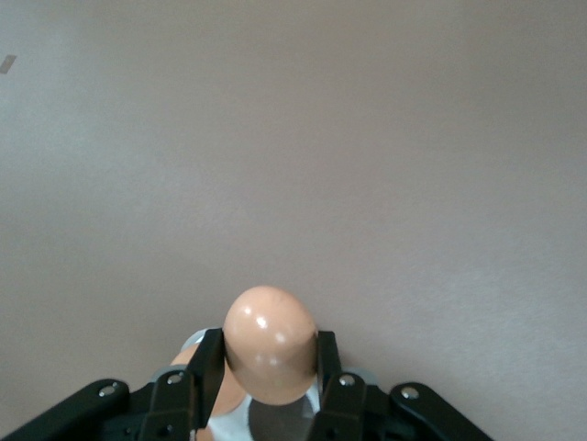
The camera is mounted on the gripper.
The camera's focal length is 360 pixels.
Q: What's the depth of the spot at (426, 43) in this frame?
A: 28.1 centimeters
Q: How far is the spot at (409, 364) from the spot at (271, 173)?
A: 17.0 centimeters
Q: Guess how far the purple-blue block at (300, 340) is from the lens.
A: I can't spot any purple-blue block.
Q: Find an egg. Give the pixel, then the depth in cm.
A: (271, 344), 14.6 centimeters
